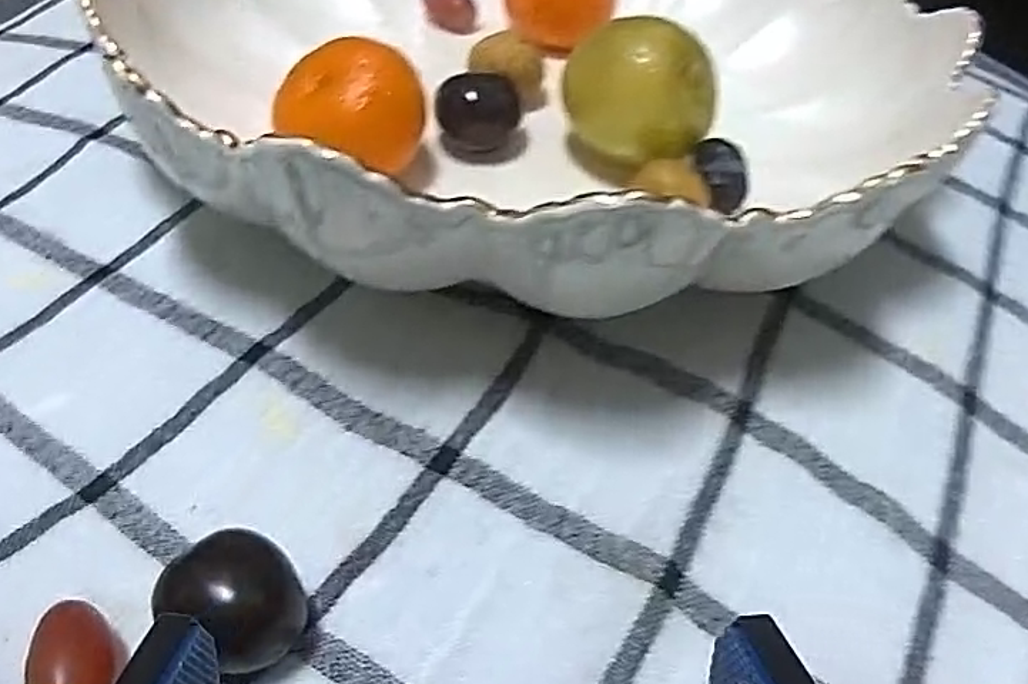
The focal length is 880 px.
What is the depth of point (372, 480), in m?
0.197
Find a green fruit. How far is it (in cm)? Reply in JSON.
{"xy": [636, 84], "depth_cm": 23.9}
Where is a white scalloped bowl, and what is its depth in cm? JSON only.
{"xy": [850, 103], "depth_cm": 27.2}
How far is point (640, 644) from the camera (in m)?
0.168
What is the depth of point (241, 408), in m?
0.210
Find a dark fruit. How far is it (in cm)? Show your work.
Location: (233, 579)
Opposite edges: (185, 553), (291, 648)
Apparent size = √((291 − 185)² + (648 − 553)²) = 142 px
Actual size ≈ 2.6 cm
Depth = focal length × actual size ÷ apparent size = 880 × 2.6 ÷ 142 = 16.1 cm
